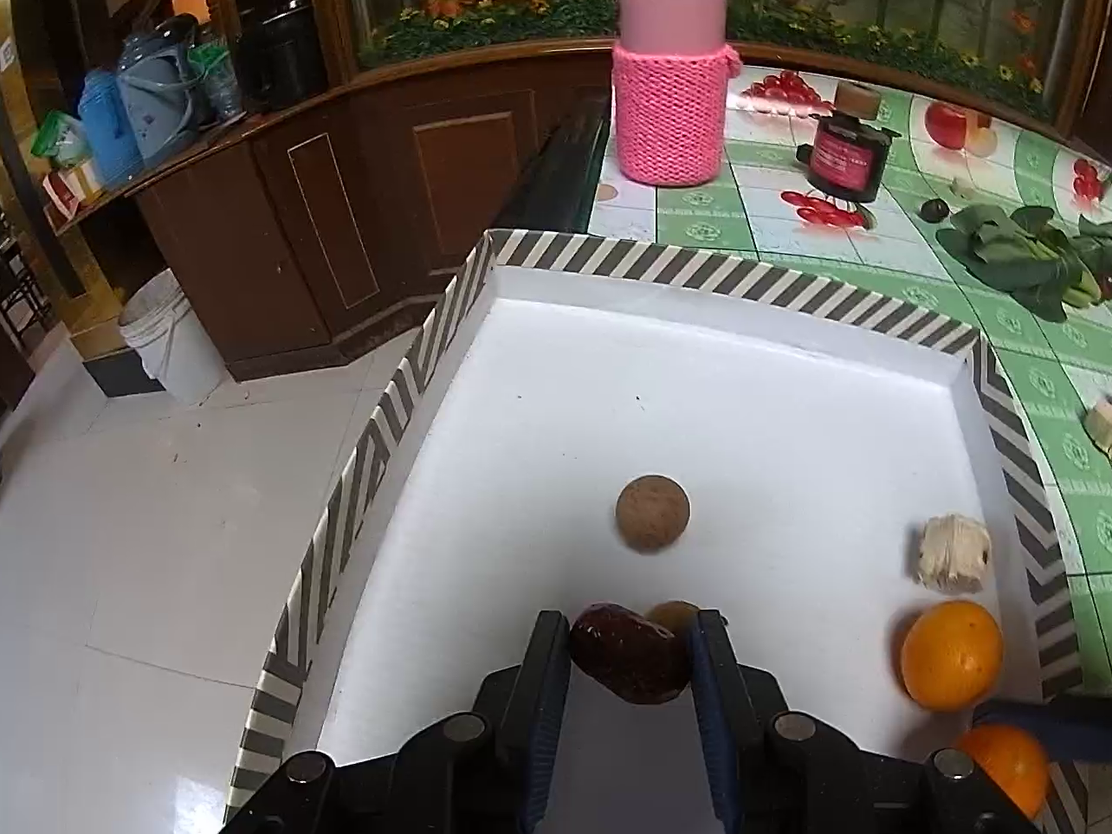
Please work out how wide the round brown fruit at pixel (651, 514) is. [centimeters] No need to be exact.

2 centimeters

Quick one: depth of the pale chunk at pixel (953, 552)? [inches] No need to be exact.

6 inches

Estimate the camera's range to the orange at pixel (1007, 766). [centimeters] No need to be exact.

9 centimeters

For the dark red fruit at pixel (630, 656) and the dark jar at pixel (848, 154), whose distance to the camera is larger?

The dark jar

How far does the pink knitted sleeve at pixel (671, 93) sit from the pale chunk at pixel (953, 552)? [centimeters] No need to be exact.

30 centimeters

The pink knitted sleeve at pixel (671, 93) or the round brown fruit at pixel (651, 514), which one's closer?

The round brown fruit

